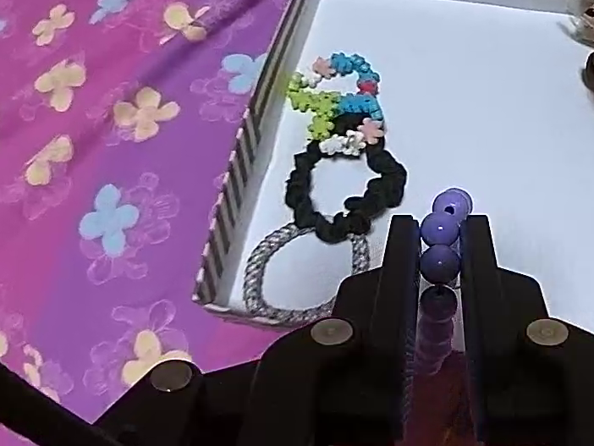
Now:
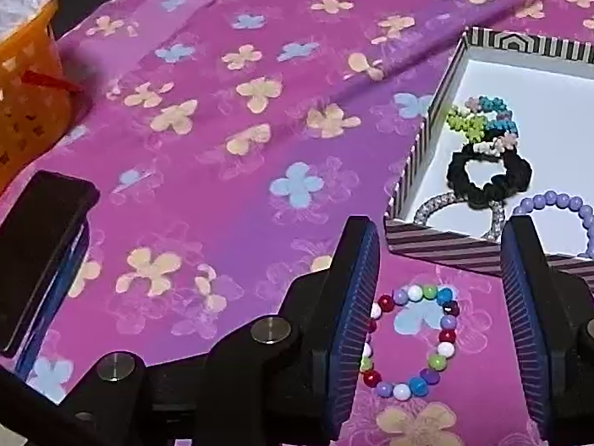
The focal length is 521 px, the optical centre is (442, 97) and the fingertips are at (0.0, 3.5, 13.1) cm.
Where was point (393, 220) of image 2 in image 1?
[211, 286]
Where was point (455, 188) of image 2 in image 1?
[297, 217]
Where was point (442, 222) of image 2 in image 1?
[281, 278]
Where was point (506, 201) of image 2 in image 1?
[371, 229]
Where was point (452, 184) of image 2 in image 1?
[292, 212]
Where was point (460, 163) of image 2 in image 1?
[305, 171]
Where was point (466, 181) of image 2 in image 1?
[310, 209]
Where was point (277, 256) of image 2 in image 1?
[99, 331]
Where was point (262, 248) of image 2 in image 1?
[82, 320]
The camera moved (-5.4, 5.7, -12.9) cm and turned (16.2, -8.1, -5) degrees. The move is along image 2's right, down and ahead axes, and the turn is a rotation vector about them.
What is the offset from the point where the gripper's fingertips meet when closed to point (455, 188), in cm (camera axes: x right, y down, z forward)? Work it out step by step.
Same point in image 1: (297, 217)
Lens distortion: small
Corrected for the turn = (297, 217) rotated by (-16.2, 8.1, 5) degrees = (346, 369)
Parallax in y = 369 - 188 = 181 px
Pixels from centre = 369 - 97 = 272 px
Depth = (focal length * move down - pixels from centre * move ahead) / parallax = (521 * 5.7 - 272 * (-12.9)) / 181 = (2969.7 - (-3508.8)) / 181 = 6478.5 / 181 = 35.8 cm
Right of the camera = (x - centre x) * depth / focal length = (455 - 442) * 35.8 / 521 = 0.9 cm
Down from the camera = (y - centre y) * depth / focal length = (188 - 97) * 35.8 / 521 = 6.3 cm
From the fingertips = (right, down, depth) - fingertips = (0.9, 6.3, 35.8) - (0.0, 3.5, 13.1) = (0.9, 2.8, 22.7) cm
Would closing now pinch that exact spot? no
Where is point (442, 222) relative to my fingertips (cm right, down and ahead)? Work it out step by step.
Same point in image 1: (281, 278)
Lens distortion: large, but it has little effect on this depth
Corrected for the turn = (281, 278) rotated by (-16.2, 8.1, 5) degrees = (318, 441)
Parallax in y = 441 - 222 = 219 px
Pixels from centre = 441 - 97 = 344 px
Depth = (focal length * move down - pixels from centre * move ahead) / parallax = (521 * 5.7 - 344 * (-12.9)) / 219 = (2969.7 - (-4437.6)) / 219 = 7407.3 / 219 = 33.8 cm
Right of the camera: about 0.0 cm
Down from the camera: about 8.3 cm
From the fingertips = (right, down, depth) - fingertips = (0.0, 8.3, 33.8) - (0.0, 3.5, 13.1) = (0.0, 4.8, 20.7) cm
Would closing now pinch that exact spot? no
